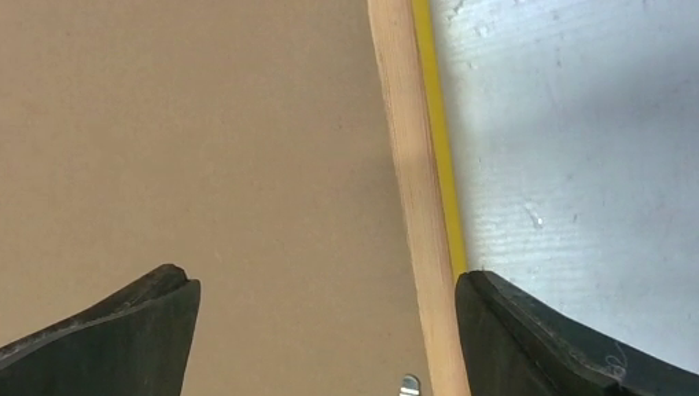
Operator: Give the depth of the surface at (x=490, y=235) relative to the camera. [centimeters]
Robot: 22.3
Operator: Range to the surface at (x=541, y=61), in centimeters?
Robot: 19.8
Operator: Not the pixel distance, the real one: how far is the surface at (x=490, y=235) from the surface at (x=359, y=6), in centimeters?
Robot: 9.6
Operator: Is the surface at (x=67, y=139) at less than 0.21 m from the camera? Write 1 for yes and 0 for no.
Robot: 0
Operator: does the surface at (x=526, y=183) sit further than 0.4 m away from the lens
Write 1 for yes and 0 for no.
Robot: 0
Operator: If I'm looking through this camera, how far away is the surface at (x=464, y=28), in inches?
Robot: 8.0
